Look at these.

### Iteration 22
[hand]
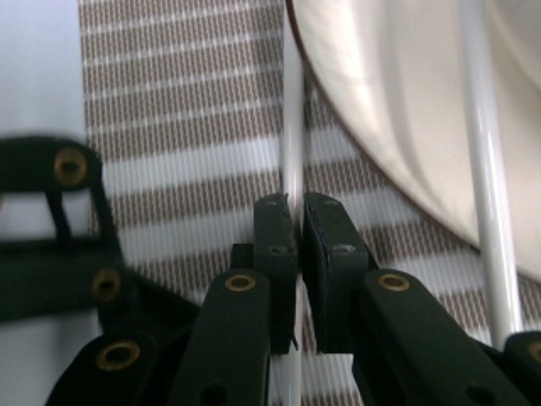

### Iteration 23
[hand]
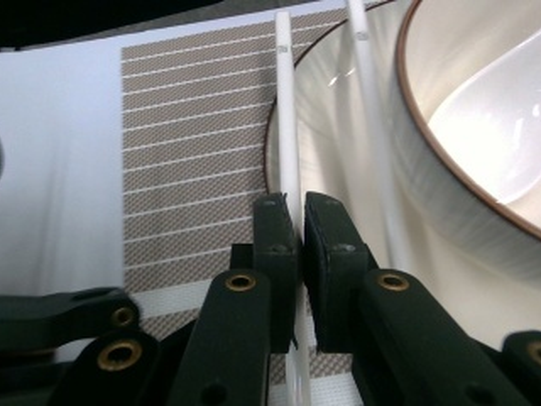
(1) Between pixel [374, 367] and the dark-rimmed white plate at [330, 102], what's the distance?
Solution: They're about 5.1 inches apart.
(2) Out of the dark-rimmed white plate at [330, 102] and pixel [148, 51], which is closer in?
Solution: I'd say the dark-rimmed white plate at [330, 102].
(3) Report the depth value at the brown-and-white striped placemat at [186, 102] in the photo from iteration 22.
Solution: 4.8 inches.
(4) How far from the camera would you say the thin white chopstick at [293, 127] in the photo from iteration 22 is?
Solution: 4.7 inches or so.
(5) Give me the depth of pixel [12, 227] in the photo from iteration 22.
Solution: Approximately 4.6 inches.
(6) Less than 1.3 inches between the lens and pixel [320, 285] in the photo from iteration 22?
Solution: No.
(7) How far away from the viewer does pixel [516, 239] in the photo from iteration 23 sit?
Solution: Pixel [516, 239] in the photo from iteration 23 sits about 3.3 inches away.
